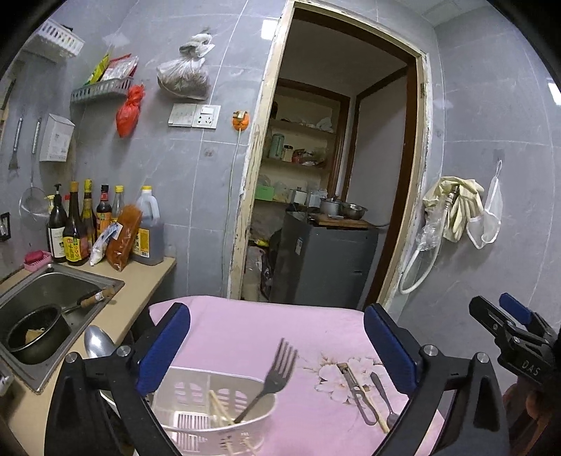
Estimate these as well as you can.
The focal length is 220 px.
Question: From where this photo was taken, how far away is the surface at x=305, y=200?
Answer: 199.7 centimetres.

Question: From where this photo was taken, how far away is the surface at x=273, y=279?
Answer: 177.0 centimetres.

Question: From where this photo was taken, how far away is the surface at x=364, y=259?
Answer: 128.6 centimetres.

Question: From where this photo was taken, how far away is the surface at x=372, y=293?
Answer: 102.7 centimetres.

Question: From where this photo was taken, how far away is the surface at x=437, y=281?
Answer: 74.7 centimetres.

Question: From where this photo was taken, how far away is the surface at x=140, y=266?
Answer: 59.1 centimetres.

